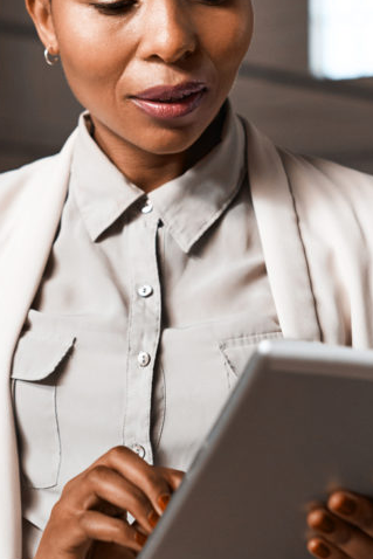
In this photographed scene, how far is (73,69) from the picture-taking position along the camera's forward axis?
105cm

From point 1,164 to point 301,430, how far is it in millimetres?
6455

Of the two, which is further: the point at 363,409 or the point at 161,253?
the point at 161,253

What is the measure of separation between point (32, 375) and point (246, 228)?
209 millimetres

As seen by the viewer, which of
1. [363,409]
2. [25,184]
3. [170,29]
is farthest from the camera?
[25,184]

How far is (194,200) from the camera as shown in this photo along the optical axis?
110 centimetres

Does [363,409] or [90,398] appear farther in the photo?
[90,398]

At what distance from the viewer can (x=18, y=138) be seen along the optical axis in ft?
27.6

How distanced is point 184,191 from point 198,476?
36 centimetres

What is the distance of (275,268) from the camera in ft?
3.51

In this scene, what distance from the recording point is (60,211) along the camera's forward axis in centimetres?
113

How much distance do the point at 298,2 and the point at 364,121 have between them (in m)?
0.76

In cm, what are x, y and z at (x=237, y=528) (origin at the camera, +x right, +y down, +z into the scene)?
(3, 15, 84)

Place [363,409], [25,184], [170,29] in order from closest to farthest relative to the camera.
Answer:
1. [363,409]
2. [170,29]
3. [25,184]

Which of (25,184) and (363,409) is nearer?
(363,409)

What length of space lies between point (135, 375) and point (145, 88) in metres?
0.22

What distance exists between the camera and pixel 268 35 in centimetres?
753

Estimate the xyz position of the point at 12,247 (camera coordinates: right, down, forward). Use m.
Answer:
(-0.14, -0.03, 1.11)

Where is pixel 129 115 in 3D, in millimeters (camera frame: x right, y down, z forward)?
(-43, -123, 1036)

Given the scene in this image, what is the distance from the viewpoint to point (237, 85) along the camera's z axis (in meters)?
7.82

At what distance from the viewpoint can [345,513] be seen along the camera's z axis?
82 cm

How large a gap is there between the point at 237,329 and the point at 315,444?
28cm

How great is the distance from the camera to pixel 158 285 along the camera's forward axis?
107 cm
